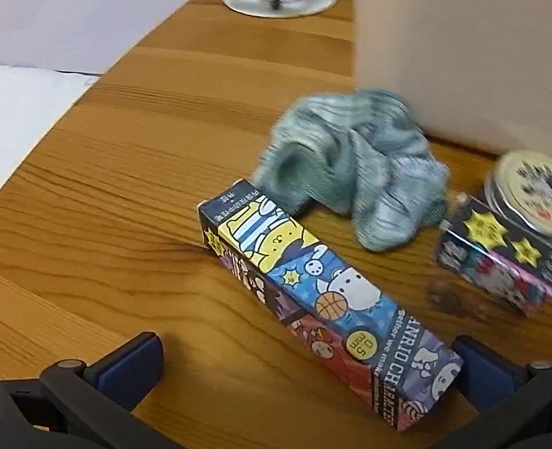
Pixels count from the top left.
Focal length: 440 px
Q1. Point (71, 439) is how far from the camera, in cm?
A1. 6.3 cm

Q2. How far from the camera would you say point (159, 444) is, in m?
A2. 0.066 m

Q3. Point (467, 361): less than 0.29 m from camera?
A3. Yes

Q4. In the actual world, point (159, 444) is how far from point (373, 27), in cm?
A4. 18.6 cm

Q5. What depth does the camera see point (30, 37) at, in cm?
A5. 69.7 cm

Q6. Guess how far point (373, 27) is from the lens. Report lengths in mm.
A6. 184 mm

